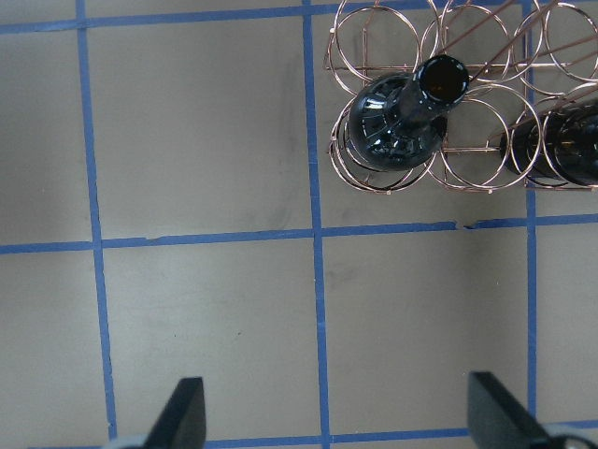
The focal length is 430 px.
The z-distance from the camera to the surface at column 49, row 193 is 47 centimeters.
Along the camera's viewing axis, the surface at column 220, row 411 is 49 centimeters out.
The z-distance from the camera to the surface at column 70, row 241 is 48 centimeters.
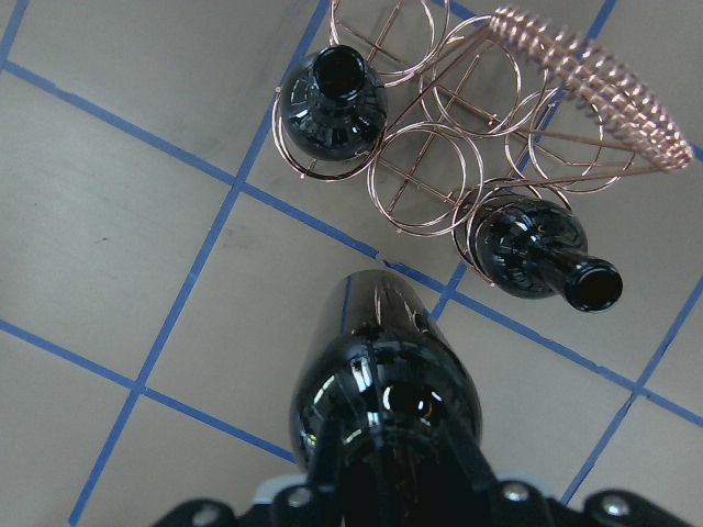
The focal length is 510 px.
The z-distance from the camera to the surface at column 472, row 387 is 21 centimeters.
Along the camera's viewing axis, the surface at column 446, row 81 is 48 centimeters out.
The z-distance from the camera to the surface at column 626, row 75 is 18 centimeters.
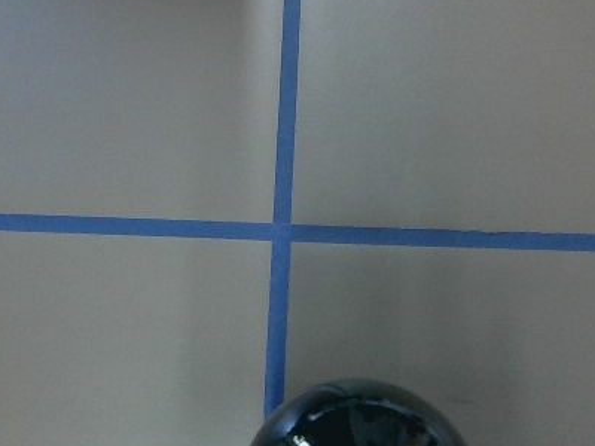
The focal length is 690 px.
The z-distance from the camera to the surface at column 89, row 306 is 37 centimeters.
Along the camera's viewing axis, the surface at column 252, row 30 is 41 centimeters out.
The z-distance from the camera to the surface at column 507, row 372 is 36 centimeters.
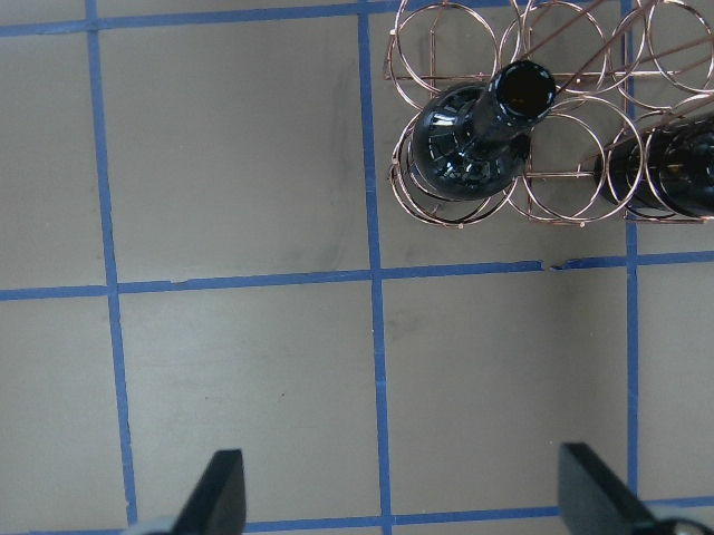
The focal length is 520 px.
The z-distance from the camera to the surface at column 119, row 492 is 49 centimeters.
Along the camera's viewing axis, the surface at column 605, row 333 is 48 centimeters out.
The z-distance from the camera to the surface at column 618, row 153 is 40 centimeters.
